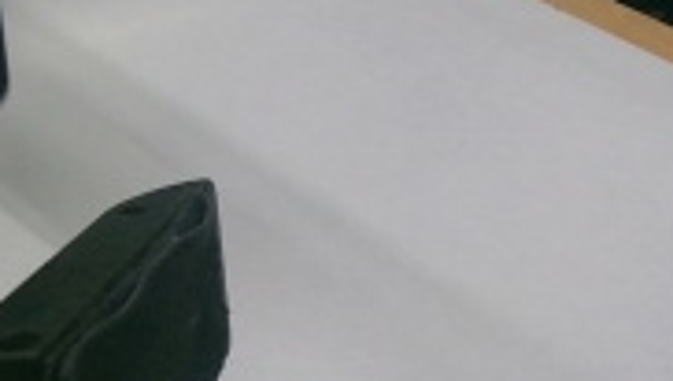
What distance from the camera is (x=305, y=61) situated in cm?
37.5

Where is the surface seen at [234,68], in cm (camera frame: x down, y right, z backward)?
(-5.3, -4.2, -36.2)

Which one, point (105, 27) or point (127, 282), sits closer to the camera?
point (127, 282)

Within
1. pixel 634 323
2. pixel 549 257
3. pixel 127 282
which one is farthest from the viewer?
pixel 549 257

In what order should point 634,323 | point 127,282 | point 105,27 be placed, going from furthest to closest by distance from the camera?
point 105,27 > point 634,323 > point 127,282

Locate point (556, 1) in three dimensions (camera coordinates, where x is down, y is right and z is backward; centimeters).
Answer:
(-12.4, 14.5, -51.1)

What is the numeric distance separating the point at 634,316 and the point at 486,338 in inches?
2.20

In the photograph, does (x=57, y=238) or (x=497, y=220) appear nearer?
(x=57, y=238)

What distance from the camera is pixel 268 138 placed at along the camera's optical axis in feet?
1.061

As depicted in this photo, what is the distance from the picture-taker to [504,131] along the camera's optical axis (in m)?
0.348

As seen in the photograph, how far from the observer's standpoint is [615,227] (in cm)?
30.3

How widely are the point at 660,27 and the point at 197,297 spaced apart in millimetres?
486

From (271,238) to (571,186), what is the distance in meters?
0.125

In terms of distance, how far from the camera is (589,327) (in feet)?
0.849

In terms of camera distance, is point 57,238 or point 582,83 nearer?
point 57,238

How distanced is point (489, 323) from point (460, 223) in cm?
4.9

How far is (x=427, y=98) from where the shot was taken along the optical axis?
0.362 meters

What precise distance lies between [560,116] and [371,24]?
4.37 inches

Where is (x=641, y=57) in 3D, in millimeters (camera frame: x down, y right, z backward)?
(-73, 167, -419)

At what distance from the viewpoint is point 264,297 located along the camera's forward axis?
25.8cm

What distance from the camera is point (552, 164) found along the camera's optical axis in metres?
0.332

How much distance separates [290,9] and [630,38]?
0.217 m

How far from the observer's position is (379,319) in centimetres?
25.4
